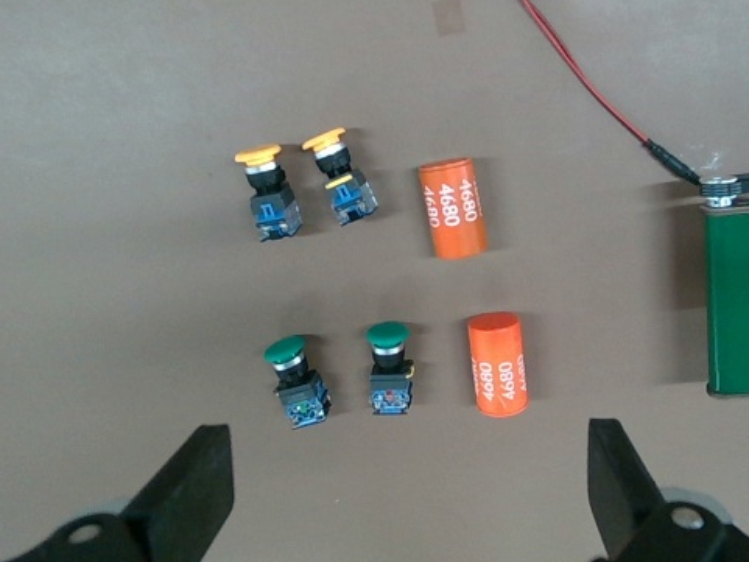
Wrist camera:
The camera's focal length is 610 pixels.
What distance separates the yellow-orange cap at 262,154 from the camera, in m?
Roughly 0.500 m
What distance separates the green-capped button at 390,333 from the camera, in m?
Roughly 0.537 m
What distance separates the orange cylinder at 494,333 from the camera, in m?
Roughly 0.512 m
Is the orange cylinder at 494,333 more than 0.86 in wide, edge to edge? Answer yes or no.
Yes
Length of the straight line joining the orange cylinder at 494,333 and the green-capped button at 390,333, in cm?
Roughly 9.5 cm
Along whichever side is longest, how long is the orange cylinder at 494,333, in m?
Roughly 0.088 m
